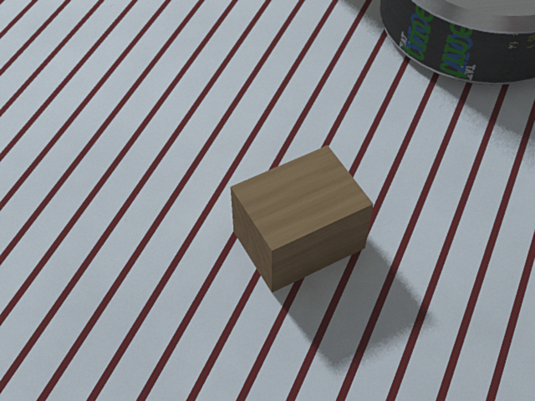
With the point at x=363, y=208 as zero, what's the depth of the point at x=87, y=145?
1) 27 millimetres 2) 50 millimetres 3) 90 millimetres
2)
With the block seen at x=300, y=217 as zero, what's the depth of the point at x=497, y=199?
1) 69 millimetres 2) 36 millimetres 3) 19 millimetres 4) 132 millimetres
2)
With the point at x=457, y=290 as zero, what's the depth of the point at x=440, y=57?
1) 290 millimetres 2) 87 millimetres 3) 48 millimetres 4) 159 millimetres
3)
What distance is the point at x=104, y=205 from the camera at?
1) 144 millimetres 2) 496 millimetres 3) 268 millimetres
3)
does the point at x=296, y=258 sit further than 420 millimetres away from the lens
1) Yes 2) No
2)
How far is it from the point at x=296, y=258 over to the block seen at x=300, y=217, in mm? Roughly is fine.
14 millimetres
